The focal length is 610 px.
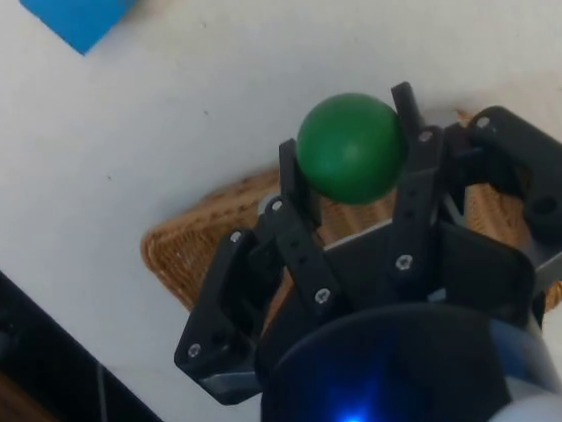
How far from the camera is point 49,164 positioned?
1.712ft

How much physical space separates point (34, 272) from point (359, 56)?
0.39 metres

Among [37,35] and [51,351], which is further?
[51,351]

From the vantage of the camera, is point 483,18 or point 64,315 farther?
point 64,315

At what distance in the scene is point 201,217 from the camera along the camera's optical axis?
1.487 feet

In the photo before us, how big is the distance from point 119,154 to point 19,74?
0.305 ft

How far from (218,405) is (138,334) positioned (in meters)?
0.15

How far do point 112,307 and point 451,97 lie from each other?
15.72 inches

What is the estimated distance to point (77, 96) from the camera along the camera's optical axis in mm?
475

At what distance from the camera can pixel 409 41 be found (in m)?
0.41

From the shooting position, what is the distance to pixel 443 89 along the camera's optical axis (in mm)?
435

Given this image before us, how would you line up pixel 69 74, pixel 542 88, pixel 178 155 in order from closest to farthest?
pixel 542 88 → pixel 69 74 → pixel 178 155

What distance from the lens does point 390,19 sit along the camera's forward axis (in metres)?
0.41

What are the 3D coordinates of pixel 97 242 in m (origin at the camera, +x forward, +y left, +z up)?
(0.578, 0.172, -0.029)

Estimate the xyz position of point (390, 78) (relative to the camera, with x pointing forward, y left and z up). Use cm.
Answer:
(43.4, -7.7, 9.3)

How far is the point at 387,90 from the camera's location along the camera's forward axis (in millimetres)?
440

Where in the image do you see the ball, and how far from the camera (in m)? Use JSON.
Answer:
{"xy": [352, 146], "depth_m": 0.191}

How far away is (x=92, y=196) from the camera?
0.54 m
